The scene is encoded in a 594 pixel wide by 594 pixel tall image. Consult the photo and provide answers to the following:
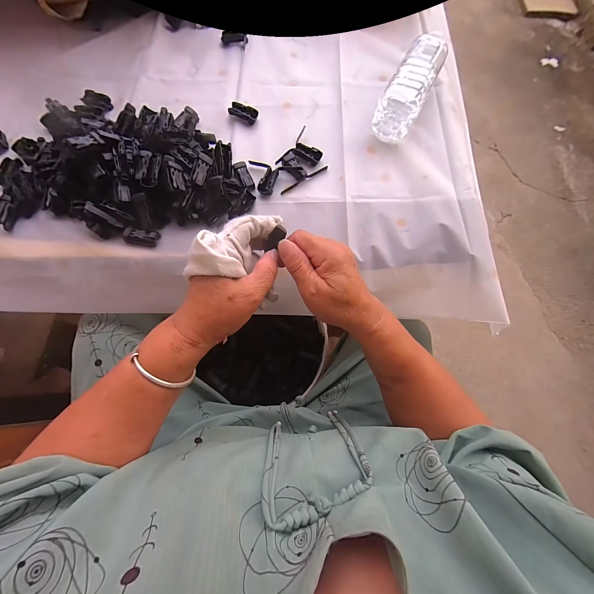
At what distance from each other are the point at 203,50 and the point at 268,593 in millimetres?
714

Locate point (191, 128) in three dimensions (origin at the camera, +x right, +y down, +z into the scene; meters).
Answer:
(-0.161, -0.259, 0.397)

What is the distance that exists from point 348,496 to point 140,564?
13.1 cm

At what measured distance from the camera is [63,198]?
0.347 meters

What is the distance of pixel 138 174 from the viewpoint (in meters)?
0.333

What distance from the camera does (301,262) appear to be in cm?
23.8

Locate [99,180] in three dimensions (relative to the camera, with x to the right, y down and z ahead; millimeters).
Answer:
(-256, -152, 336)

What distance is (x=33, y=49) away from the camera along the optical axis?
450mm

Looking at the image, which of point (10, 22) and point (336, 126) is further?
point (10, 22)

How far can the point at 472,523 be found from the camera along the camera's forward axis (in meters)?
0.156

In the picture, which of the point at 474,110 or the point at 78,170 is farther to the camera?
the point at 474,110

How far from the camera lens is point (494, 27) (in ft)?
4.421

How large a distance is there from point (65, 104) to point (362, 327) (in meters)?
0.576

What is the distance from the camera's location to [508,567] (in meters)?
0.135

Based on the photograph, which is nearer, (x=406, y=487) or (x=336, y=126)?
(x=406, y=487)

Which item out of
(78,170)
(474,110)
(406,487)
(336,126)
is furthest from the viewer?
(474,110)

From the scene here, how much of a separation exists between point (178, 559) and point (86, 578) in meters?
0.053

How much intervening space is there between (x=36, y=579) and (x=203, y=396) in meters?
0.314

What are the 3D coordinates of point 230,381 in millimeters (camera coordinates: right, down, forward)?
(-124, 156, 480)

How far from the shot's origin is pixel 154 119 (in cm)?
38.2

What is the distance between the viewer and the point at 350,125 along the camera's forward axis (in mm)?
419

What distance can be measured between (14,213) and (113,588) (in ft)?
1.494

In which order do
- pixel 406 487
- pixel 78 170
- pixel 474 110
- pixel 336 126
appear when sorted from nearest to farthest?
1. pixel 406 487
2. pixel 78 170
3. pixel 336 126
4. pixel 474 110
